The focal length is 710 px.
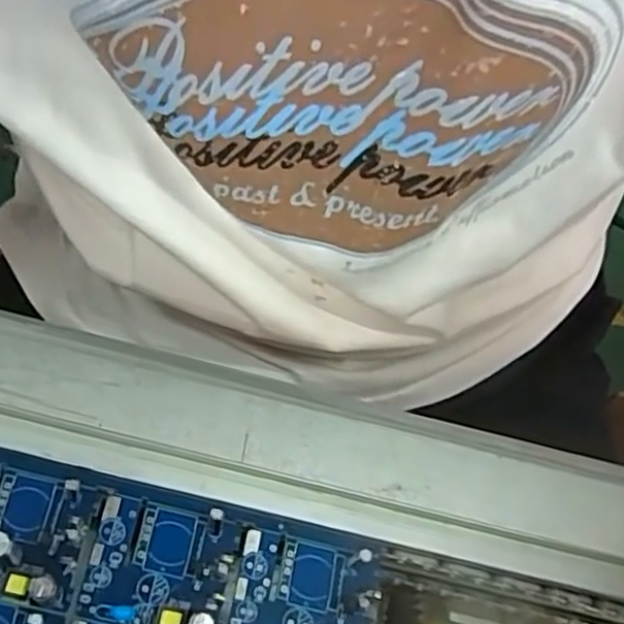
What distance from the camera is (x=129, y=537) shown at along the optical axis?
223 mm

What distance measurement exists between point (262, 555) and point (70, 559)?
0.064 meters

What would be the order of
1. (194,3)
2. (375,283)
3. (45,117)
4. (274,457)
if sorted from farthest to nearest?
(375,283) > (45,117) > (274,457) > (194,3)

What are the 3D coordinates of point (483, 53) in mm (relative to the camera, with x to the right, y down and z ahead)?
(42, -65, 206)

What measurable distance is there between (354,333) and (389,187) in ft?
0.285

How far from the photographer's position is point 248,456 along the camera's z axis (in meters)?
0.235

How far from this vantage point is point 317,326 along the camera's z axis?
311 millimetres

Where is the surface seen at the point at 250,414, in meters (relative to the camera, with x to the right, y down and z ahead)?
(-0.022, 0.035, 0.242)

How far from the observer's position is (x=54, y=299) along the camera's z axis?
38.0 cm

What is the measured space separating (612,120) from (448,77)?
0.209ft

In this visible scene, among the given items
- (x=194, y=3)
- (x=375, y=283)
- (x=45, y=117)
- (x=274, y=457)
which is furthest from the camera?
(x=375, y=283)

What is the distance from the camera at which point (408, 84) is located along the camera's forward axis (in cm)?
22.3

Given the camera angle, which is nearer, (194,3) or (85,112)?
(194,3)

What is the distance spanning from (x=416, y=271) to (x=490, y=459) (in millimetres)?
77

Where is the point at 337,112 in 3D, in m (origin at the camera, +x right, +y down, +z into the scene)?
(0.006, -0.060, 0.238)

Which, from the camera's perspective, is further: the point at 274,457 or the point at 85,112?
the point at 85,112

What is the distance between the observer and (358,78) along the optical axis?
228 mm

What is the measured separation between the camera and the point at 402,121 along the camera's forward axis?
22.9 cm

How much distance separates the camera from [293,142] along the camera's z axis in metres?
0.247

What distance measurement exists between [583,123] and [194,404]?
0.152 m

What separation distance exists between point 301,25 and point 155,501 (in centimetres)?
15.2

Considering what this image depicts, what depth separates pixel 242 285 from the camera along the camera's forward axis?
11.86 inches

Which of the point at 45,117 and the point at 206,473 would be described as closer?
the point at 206,473
